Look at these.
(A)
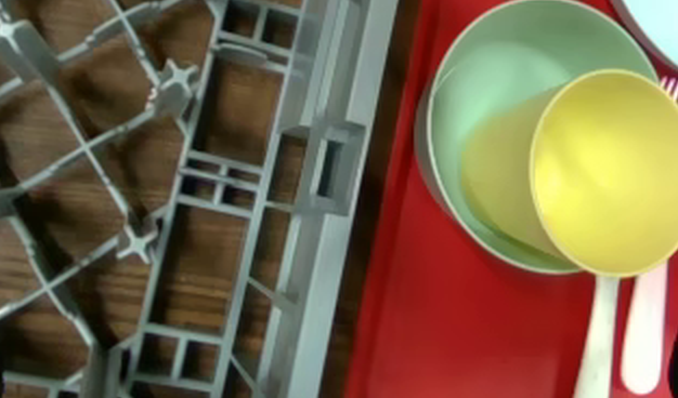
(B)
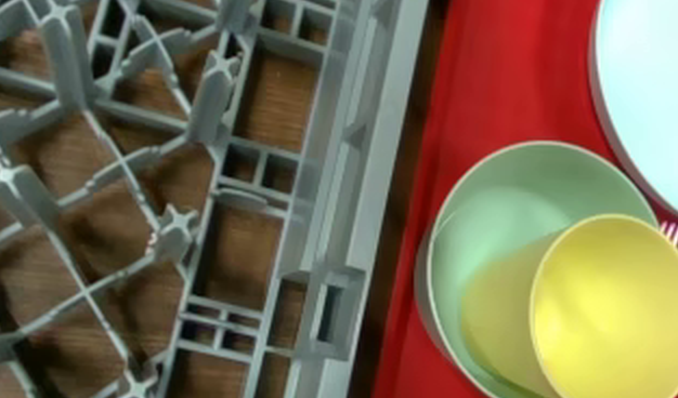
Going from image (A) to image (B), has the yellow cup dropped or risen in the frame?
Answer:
Dropped
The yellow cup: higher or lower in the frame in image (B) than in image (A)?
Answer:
Lower
